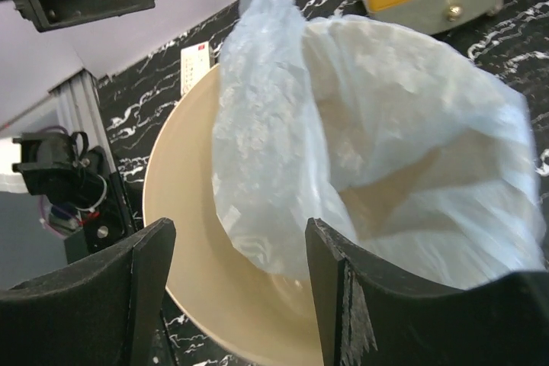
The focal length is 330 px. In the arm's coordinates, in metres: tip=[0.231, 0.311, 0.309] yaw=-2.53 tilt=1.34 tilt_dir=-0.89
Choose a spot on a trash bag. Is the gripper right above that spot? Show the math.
Trash bag: pixel (389, 152)
Going straight down, the gripper lands at: (283, 271)
Gap right in the picture ~ 0.087 m
Gap up in the picture ~ 0.083 m
Picture right, in the arm's axes = (cos(yaw), sin(yaw)) = (cos(-2.53), sin(-2.53)) = (-0.819, -0.574)
Picture up, in the arm's axes = (-sin(yaw), cos(yaw)) = (0.574, -0.819)
Move = gap right * picture right + gap up * picture up = 0.087 * (-0.819, -0.574) + 0.083 * (0.574, -0.819) = (-0.024, -0.118) m
Target = tip + move = (0.231, 0.311) + (-0.024, -0.118) = (0.207, 0.193) m
Length of the move = sqrt((-0.024)**2 + (-0.118)**2) = 0.120 m
Lined up (within 0.02 m)? 0.120 >= 0.02, so no
